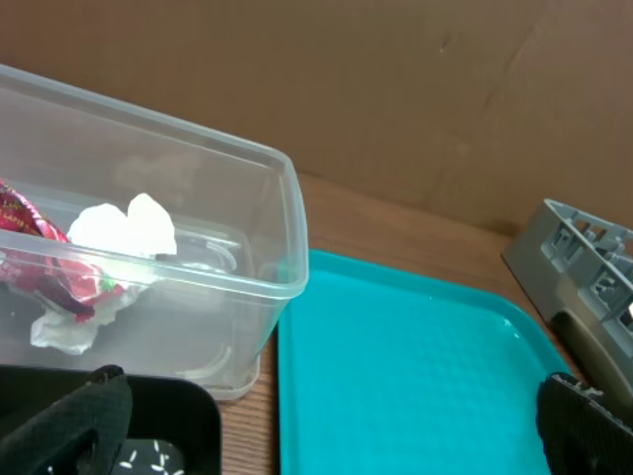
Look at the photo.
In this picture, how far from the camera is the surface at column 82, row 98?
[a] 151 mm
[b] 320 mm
b
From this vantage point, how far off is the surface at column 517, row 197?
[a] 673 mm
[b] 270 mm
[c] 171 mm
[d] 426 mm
a
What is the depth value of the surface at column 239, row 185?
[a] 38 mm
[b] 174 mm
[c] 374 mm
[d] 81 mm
c
